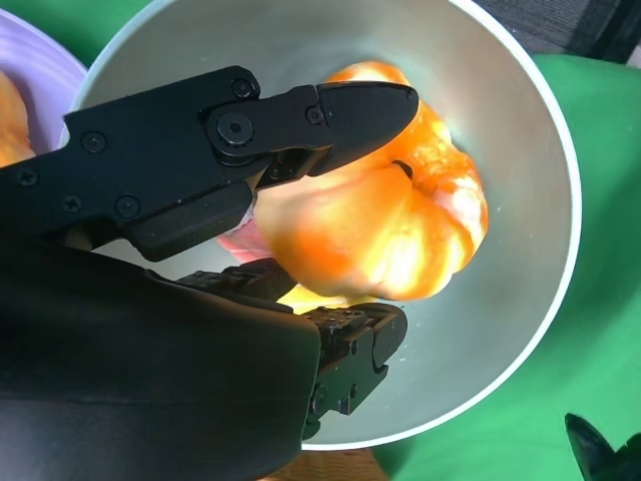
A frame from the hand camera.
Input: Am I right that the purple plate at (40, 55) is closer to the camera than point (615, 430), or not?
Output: Yes.
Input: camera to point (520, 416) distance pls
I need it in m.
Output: I'd say 0.286 meters.
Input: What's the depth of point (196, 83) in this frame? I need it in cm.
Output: About 7.3 centimeters from the camera.
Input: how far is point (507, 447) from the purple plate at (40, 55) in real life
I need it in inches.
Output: It comes to 15.8 inches.
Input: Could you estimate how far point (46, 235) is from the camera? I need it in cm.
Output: Approximately 6.2 centimeters.
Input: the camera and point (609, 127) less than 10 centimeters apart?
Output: No.
